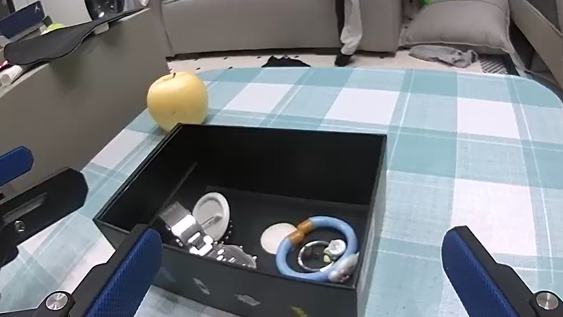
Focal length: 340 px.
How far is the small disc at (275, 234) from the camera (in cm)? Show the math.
Physical size ≈ 2.7 cm
Edges: (263, 249), (286, 222)
Apparent size = √((286 − 263)² + (249 − 222)²) = 35 px
Depth = focal length × physical size / apparent size = 340 × 2.7 / 35 = 26.2 cm
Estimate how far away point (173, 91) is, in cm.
36.0
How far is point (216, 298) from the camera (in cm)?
18.9
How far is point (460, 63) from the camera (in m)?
1.203
